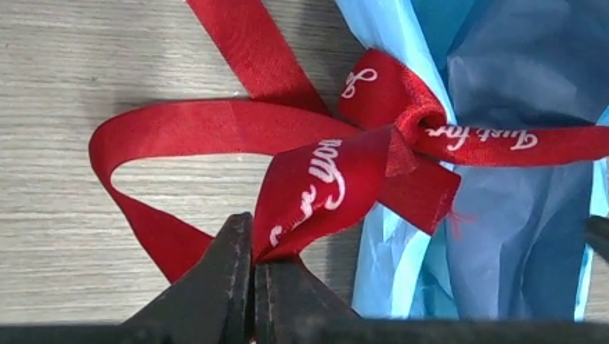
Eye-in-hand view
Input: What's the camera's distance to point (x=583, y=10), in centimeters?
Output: 21.0 centimeters
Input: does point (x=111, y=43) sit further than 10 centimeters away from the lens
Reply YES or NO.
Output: YES
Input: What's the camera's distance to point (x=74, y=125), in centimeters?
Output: 24.1 centimeters
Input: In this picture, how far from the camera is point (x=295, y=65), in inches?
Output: 10.1 inches
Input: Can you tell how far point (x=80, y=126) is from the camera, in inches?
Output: 9.5 inches
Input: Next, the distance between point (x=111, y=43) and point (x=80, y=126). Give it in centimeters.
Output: 3.7 centimeters
